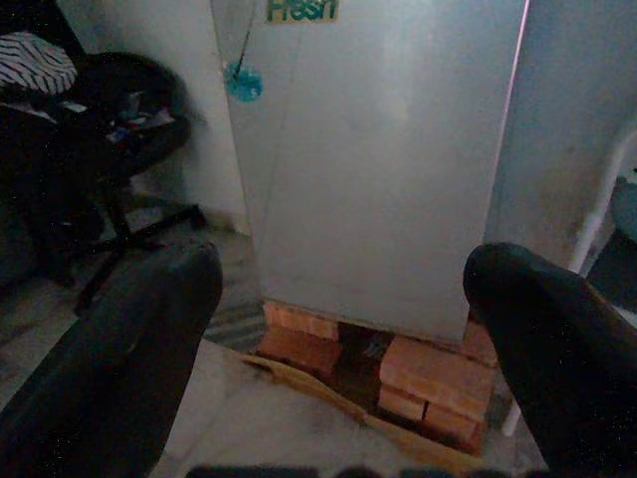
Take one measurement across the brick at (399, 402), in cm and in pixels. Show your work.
Real size ≈ 9.4 cm
Endpoints: (379, 394), (423, 412)
Size in pixels = √((423 - 379)² + (412 - 394)²) = 48 px
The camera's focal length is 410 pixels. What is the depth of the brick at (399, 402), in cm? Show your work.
Depth = focal length · real size / size in pixels = 410 · 9.4 / 48 = 80.3 cm
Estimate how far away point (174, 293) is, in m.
0.079
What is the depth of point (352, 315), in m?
0.900
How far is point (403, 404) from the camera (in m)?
0.838
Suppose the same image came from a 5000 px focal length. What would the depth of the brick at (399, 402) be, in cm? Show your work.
Depth = focal length · real size / size in pixels = 5000 · 9.4 / 48 = 979.2 cm
